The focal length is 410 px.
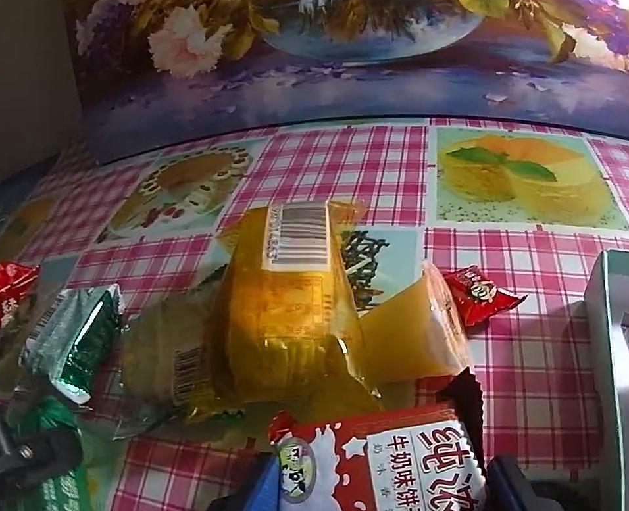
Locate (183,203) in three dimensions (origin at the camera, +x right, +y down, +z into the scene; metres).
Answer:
(-0.093, -0.040, 0.279)

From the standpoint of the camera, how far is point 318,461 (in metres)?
0.101

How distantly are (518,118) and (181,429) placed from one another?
0.994 ft

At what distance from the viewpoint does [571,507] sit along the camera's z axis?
0.307 feet

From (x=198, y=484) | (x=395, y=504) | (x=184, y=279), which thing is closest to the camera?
(x=395, y=504)

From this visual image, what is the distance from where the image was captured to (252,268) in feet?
0.463

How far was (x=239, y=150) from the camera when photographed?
0.318m

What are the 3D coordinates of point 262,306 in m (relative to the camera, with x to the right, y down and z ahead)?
(-0.017, 0.016, 0.132)

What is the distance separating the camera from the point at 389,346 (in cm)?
12.5

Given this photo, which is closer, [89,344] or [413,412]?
[413,412]

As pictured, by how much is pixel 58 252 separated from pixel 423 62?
0.321m

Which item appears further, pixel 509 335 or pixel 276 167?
pixel 276 167

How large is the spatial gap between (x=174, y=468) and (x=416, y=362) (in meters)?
0.106

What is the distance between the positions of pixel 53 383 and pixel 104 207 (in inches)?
7.85

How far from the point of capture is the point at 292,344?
0.125m

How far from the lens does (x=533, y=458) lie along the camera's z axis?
111 mm

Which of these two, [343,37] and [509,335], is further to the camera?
[343,37]

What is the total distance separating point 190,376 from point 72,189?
0.348 meters

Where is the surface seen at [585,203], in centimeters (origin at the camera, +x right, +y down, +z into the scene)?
(15.3, -3.9, 19.7)

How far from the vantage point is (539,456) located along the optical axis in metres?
0.111

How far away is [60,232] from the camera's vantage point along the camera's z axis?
320 mm

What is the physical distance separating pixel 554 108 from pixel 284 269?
0.255 meters

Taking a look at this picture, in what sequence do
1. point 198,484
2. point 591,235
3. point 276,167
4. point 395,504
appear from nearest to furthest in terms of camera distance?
point 395,504, point 198,484, point 591,235, point 276,167
